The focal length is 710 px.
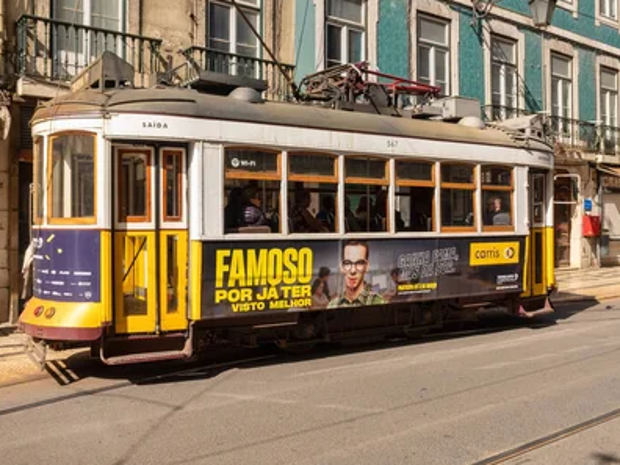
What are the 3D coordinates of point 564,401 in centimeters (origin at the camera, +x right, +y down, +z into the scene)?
(234, 156, 647)

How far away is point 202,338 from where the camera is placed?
806 centimetres

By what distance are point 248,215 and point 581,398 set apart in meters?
4.03

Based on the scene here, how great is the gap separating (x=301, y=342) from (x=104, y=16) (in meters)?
7.31

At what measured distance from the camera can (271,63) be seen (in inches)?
556

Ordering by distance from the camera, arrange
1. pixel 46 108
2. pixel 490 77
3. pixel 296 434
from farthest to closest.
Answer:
1. pixel 490 77
2. pixel 46 108
3. pixel 296 434

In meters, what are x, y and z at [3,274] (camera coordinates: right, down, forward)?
(-4.89, 0.67, 11.53)

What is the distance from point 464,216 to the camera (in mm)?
10144

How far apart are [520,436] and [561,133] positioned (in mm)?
17754

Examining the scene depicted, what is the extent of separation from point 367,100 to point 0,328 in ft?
21.5

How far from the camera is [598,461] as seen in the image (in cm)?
491

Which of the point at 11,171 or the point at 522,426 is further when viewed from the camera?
the point at 11,171

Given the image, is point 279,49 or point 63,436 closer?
point 63,436

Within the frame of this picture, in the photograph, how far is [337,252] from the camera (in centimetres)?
888

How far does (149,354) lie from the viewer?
25.0ft

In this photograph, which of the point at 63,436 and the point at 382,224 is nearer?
the point at 63,436

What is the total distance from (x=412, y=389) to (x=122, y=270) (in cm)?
327

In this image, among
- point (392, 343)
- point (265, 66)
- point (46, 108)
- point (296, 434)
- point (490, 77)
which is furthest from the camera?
point (490, 77)

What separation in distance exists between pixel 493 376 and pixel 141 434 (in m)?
3.81

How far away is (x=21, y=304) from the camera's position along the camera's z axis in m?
11.6

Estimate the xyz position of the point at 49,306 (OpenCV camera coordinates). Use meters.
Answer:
(-2.77, 0.78, 7.66)

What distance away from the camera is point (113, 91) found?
7.85 meters

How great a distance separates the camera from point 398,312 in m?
9.78
